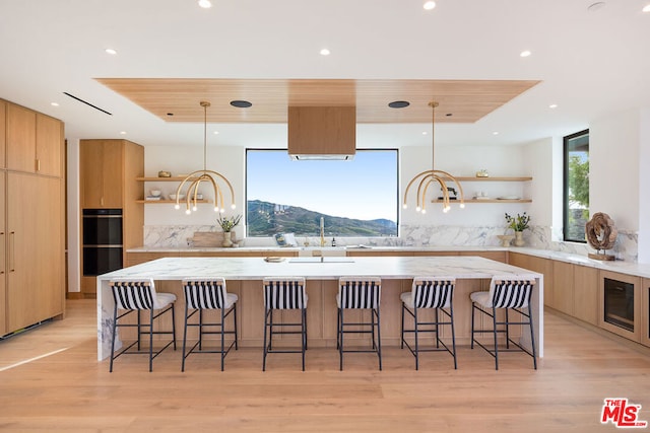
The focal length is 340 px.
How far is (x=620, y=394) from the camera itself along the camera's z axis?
2762mm

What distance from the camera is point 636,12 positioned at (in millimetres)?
2146

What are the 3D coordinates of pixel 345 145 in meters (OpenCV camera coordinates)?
(0.23, -0.79, 3.82)

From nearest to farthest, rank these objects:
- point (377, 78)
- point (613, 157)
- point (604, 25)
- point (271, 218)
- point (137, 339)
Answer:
1. point (604, 25)
2. point (377, 78)
3. point (137, 339)
4. point (613, 157)
5. point (271, 218)

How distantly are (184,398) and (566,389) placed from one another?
3.11 metres

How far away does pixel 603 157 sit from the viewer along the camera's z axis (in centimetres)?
457

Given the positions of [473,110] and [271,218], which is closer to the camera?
[473,110]

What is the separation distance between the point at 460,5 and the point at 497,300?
8.20 ft

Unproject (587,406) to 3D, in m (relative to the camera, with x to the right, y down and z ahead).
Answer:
(1.99, 1.44, 2.60)

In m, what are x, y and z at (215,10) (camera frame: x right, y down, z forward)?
(-0.68, -1.29, 2.14)

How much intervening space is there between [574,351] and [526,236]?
3.08 meters

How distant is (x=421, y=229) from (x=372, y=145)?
1.86 metres

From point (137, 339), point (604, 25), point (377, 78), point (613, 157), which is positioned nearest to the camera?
point (604, 25)

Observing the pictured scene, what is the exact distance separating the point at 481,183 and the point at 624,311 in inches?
127

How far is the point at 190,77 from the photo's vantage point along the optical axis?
3113 millimetres

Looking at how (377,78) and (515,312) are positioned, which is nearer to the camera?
(377,78)

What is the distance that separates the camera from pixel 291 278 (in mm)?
3143

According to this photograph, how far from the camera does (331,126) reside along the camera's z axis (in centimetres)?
385

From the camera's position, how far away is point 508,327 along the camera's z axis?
12.2ft

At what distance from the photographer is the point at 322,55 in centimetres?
271

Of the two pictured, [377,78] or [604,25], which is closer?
[604,25]

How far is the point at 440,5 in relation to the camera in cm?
209

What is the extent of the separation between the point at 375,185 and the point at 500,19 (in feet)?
15.4
